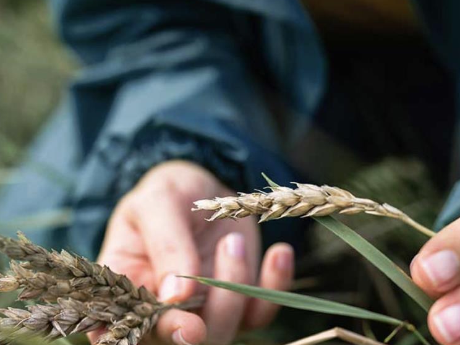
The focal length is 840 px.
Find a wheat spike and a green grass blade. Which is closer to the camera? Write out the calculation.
Wheat spike: pixel (42, 319), depth ≈ 25.0 cm
Green grass blade: pixel (299, 301), depth ≈ 28.4 cm
Depths: 25.0 < 28.4
Closer: wheat spike
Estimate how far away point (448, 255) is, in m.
0.268
